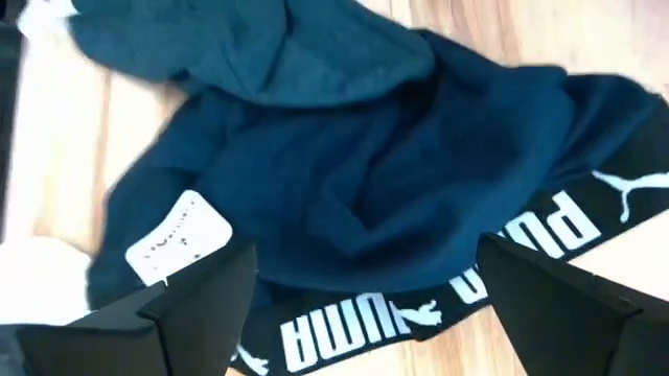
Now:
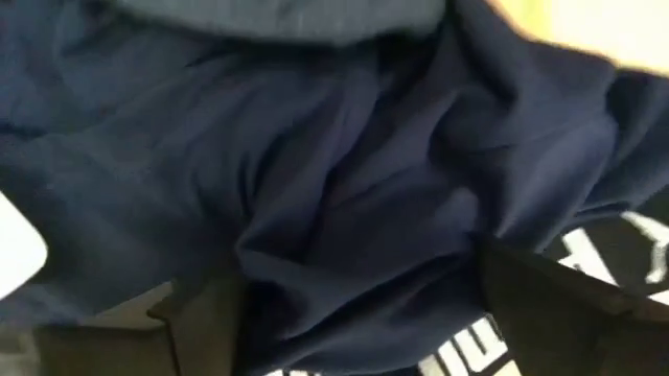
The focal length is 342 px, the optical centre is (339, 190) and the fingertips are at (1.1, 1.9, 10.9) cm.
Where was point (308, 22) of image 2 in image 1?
[355, 91]
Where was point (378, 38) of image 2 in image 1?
[396, 88]
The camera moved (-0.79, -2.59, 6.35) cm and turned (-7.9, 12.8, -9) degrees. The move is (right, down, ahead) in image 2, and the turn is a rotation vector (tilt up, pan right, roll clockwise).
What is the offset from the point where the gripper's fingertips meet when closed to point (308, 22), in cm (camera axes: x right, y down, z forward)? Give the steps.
Same point in image 1: (355, 91)
Lens distortion: small
Without the rotation = (355, 91) rotated by (7.9, -12.8, 9) degrees = (297, 34)
Disparity in y = 34 - 22 = 12 px
Pixels from centre = 34 - 190 = -156 px
Depth = (focal length · move down - pixels from centre · move ahead) / disparity = (342 · (-2.59) - (-156) · 6.35) / 12 = (-885.78 - (-990.6)) / 12 = 104.82 / 12 = 8.7 cm
Right of the camera = (x - centre x) · depth / focal length = (308 - 339) · 8.7 / 342 = -0.8 cm
Down from the camera = (y - centre y) · depth / focal length = (22 - 190) · 8.7 / 342 = -4.3 cm
Offset = (right, down, depth) - fingertips = (-0.8, -4.3, 8.7) - (1.1, 1.9, 10.9) = (-1.9, -6.2, -2.2) cm
Between the fingers? no
